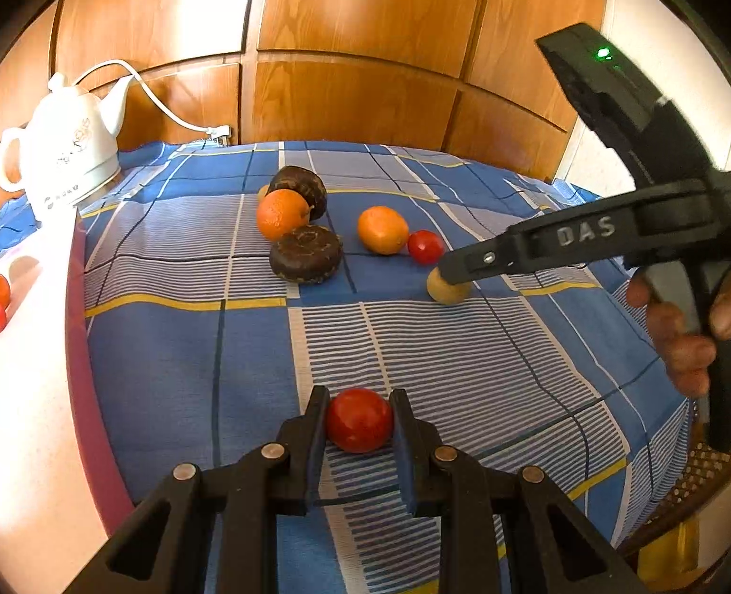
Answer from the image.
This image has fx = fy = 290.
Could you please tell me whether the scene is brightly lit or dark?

Brightly lit

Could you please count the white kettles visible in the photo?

There is one white kettle.

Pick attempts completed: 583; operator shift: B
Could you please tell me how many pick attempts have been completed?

583 pick attempts

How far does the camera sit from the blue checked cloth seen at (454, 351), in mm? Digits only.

156

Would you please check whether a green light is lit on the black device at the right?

Yes, a green light is lit on it.

